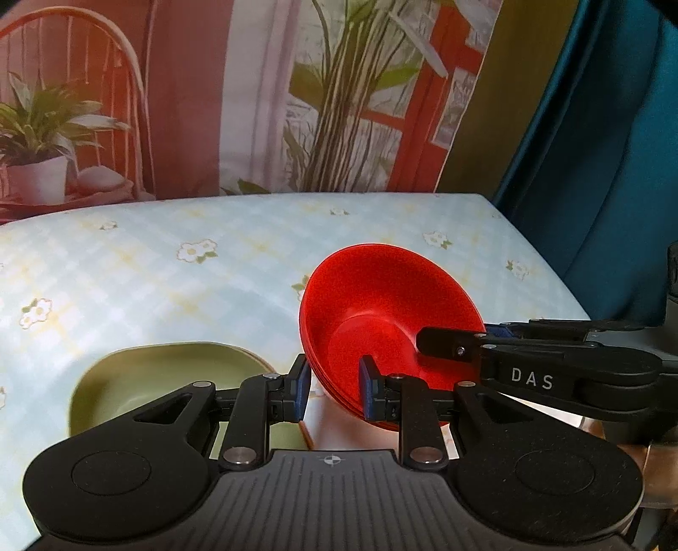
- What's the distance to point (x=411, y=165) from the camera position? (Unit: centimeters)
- The camera is 52 cm from point (x=411, y=165).
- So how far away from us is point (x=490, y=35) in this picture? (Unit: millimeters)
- I'd say 344 mm.
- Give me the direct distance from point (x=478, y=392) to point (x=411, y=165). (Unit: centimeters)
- Estimated: 51 cm.
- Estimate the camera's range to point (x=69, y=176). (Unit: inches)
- Depth: 14 in.
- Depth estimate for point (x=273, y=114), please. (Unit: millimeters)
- That's 407 mm.
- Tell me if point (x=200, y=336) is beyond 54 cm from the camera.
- no
